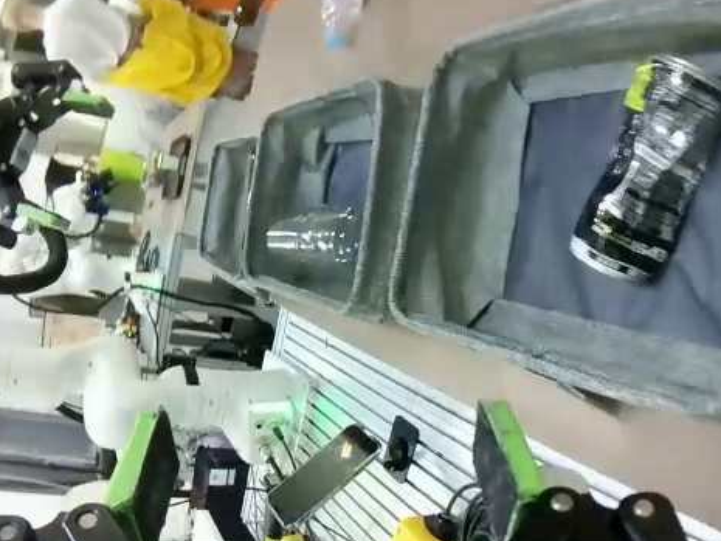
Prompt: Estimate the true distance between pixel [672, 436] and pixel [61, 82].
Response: 487 mm

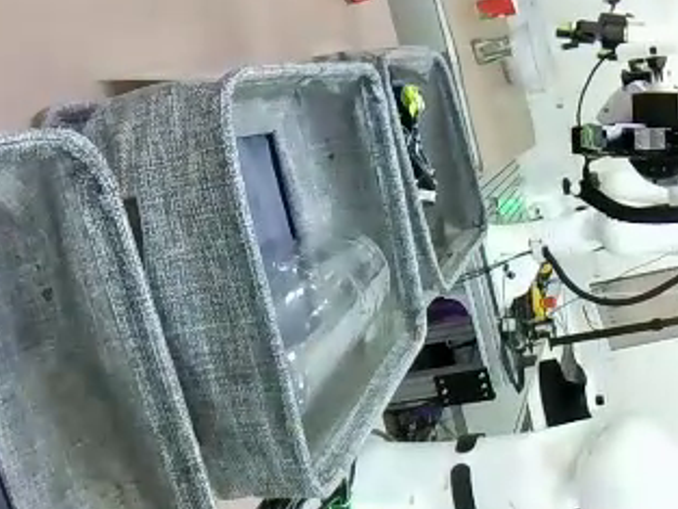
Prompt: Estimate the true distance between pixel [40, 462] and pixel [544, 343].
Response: 2207 mm

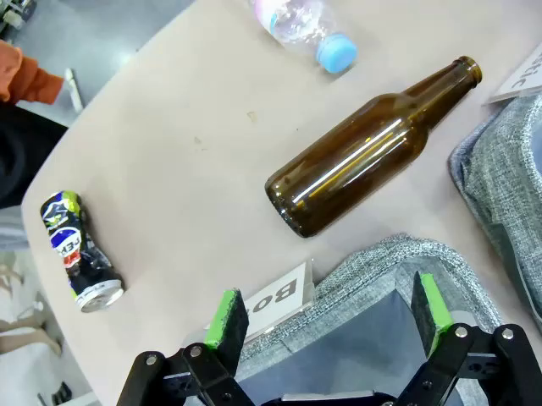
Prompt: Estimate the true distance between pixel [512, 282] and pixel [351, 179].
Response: 164 mm

